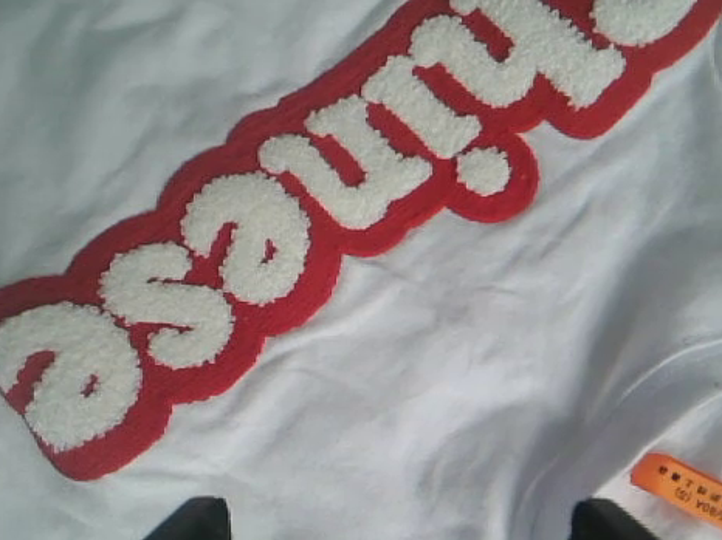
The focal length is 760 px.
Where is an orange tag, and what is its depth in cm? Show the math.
Pixel: (663, 475)
Endpoints: (696, 515), (715, 480)
Span in the image = √((715 − 696)² + (515 − 480)²) = 40 px
Real span ≈ 1.3 cm
Depth = focal length × real span / span in the image = 760 × 1.3 / 40 = 24.7 cm
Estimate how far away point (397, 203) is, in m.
0.269
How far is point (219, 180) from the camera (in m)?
0.262
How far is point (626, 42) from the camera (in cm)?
28.1
